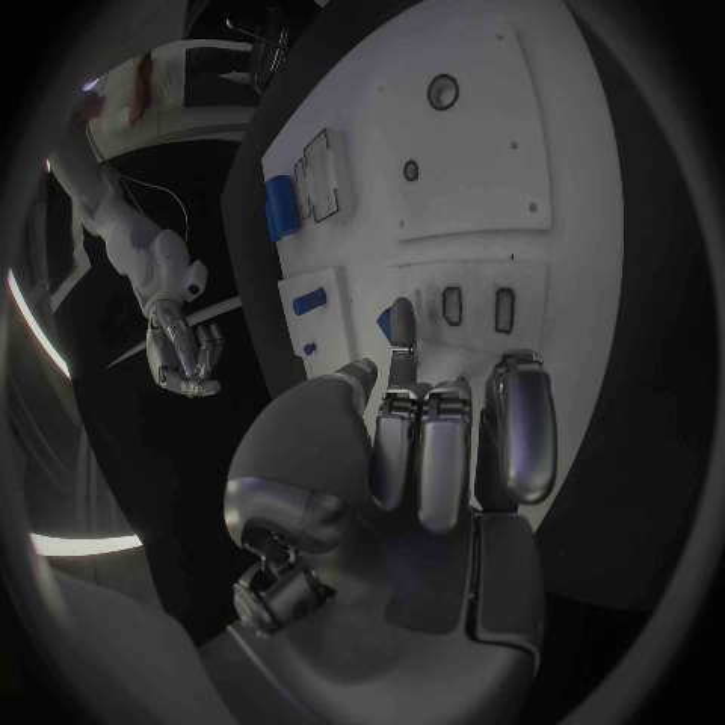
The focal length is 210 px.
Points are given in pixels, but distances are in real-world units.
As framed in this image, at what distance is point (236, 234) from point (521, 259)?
566mm

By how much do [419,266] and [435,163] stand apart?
6.1 centimetres

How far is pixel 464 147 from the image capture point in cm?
9.1

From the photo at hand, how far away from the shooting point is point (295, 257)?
26.5 cm

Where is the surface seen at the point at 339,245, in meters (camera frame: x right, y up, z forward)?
(-0.028, 0.099, 0.204)

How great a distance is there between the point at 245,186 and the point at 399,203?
1.217 feet

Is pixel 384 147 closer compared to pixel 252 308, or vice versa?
pixel 384 147

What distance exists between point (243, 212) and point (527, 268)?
48.9 cm

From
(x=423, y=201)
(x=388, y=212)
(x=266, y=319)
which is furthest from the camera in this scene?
(x=266, y=319)

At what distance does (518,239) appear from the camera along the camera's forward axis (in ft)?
0.320

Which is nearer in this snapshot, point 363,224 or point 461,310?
point 461,310

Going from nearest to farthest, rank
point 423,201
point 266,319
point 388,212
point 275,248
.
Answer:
point 423,201 < point 388,212 < point 275,248 < point 266,319

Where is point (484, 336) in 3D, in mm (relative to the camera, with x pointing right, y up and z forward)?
(82, 15, 128)

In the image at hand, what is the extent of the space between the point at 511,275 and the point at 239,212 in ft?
1.682

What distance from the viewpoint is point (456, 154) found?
9.6 cm

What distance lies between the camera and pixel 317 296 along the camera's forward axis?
22.1 centimetres

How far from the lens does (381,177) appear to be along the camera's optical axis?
0.472ft

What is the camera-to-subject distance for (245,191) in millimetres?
321

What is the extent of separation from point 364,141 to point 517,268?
147 millimetres

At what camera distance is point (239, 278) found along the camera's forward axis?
1.627ft

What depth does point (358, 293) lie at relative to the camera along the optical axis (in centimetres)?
20.9

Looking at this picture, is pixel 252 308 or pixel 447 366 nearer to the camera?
pixel 447 366

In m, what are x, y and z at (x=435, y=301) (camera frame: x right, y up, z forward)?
(0.052, 0.037, 0.146)
